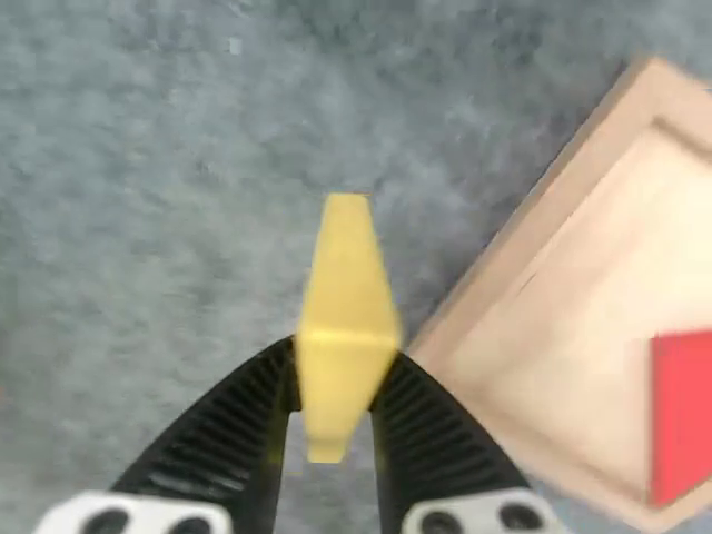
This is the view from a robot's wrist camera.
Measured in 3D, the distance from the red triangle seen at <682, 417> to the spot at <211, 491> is 0.158 m.
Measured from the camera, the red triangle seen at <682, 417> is 0.168 m away.
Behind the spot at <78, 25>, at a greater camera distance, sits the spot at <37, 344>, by 0.061 m.
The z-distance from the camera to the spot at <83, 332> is 0.195 m.
